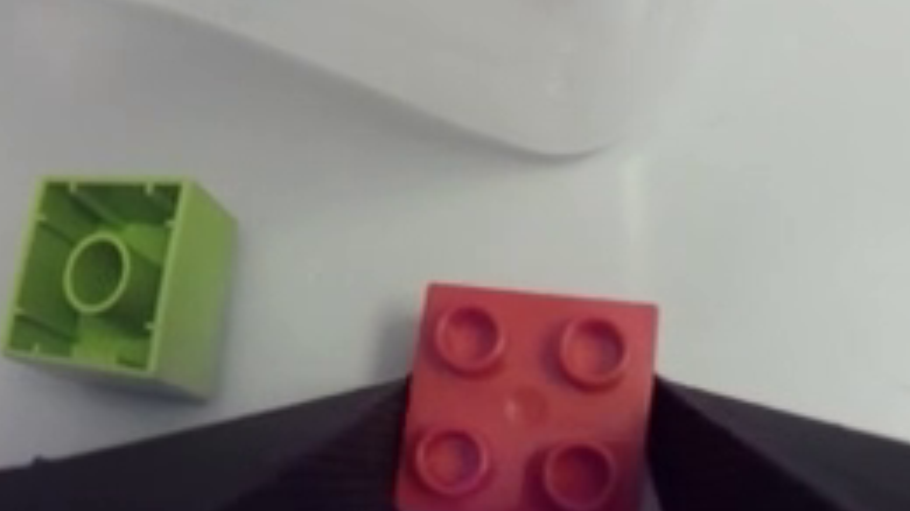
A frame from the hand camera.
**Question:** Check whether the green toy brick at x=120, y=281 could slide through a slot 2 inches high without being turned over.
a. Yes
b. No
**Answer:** a.

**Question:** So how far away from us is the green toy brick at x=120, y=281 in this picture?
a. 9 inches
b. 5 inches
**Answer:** b.

